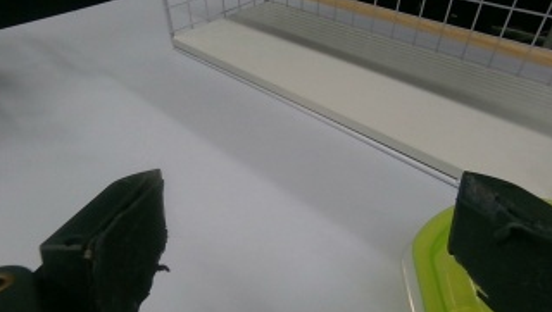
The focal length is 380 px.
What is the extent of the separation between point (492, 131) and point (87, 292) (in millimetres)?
294

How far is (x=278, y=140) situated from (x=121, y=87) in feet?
0.584

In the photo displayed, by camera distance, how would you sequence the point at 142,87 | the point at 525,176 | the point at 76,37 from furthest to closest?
the point at 76,37, the point at 142,87, the point at 525,176

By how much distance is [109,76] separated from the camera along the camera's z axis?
1.266 feet

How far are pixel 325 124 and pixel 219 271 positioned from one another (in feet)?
0.521

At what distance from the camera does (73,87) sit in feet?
1.214

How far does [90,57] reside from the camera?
1.380 feet

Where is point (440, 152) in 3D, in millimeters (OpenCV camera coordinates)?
(115, -2, 263)

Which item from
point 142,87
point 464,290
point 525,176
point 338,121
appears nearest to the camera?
point 464,290

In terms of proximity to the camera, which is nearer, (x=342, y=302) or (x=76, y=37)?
(x=342, y=302)

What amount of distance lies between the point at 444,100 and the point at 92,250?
0.311 meters

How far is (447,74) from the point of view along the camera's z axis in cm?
34.6

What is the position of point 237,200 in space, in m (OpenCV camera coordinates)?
(-0.026, 0.030, 0.249)

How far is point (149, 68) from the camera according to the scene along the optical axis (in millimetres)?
398

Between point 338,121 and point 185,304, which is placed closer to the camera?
point 185,304

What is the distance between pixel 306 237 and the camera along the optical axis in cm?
22.6

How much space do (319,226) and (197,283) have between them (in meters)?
0.081

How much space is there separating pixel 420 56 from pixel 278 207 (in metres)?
0.235

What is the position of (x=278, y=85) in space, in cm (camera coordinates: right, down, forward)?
(0.2, -6.3, 33.9)

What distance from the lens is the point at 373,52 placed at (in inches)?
15.15

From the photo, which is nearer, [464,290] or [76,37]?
[464,290]

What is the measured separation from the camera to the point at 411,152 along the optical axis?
0.889ft

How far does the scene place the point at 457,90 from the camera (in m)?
0.327
